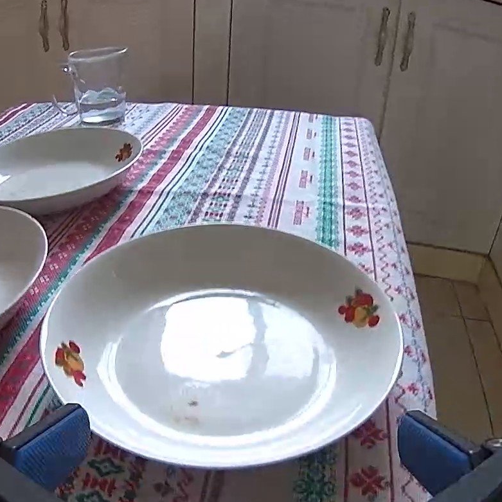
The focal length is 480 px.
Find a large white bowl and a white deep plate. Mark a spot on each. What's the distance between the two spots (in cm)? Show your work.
Large white bowl: at (53, 171), depth ≈ 45.5 cm
White deep plate: at (202, 346), depth ≈ 26.2 cm
Gap in the image plane ≈ 23.5 cm
Depth gap = 45.5 - 26.2 = 19.3 cm
Straight-line distance = sqrt(gap in the image plane^2 + depth gap^2) = sqrt(23.5^2 + 19.3^2) = 30.4 cm
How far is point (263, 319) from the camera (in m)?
0.280
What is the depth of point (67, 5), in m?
0.975
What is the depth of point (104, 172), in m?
0.453
